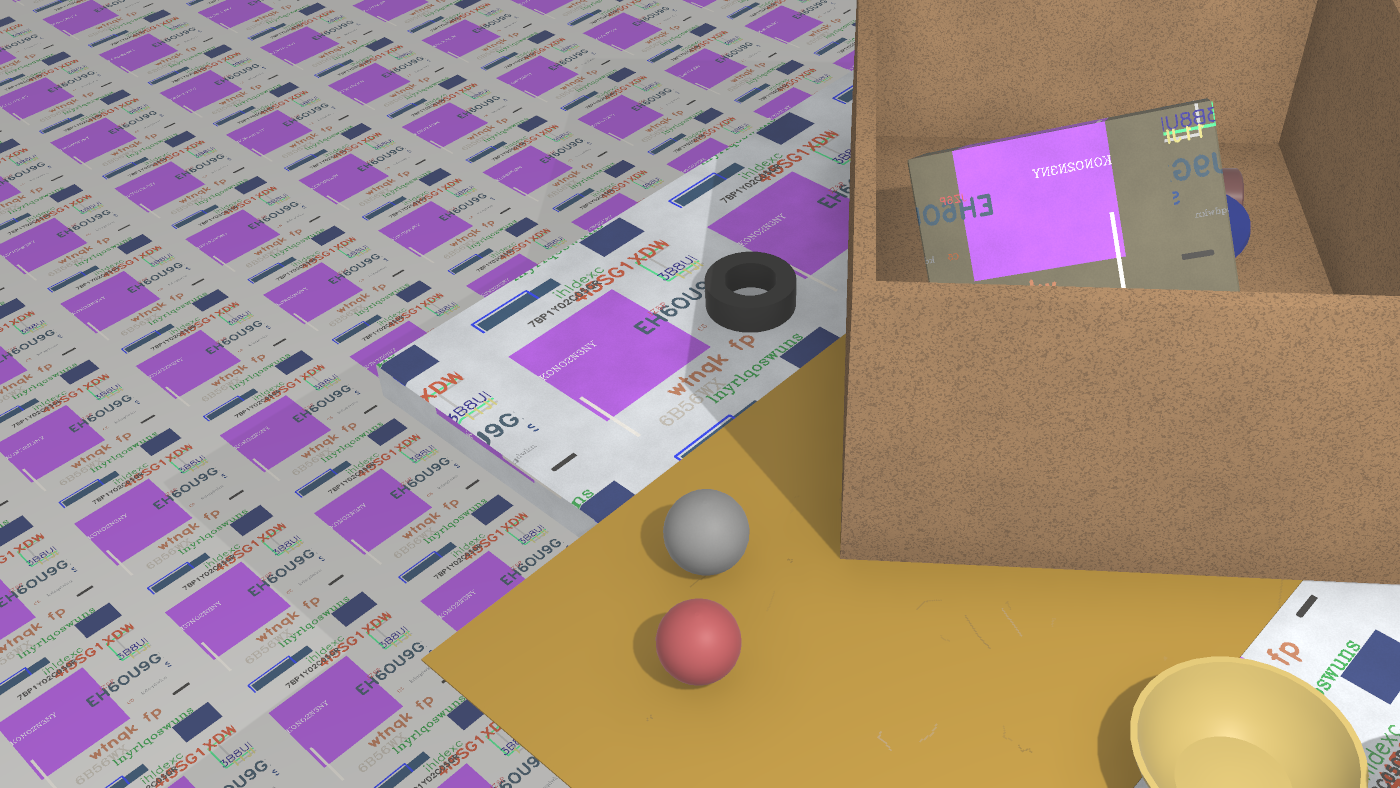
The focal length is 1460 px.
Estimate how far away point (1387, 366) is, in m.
0.62
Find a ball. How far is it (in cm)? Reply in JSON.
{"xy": [706, 532], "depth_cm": 70.5}
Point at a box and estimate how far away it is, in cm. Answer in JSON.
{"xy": [1082, 206], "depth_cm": 74.9}
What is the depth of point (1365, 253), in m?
0.83
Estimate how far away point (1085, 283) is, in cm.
75.6
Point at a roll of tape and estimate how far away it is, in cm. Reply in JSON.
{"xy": [753, 306], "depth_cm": 86.3}
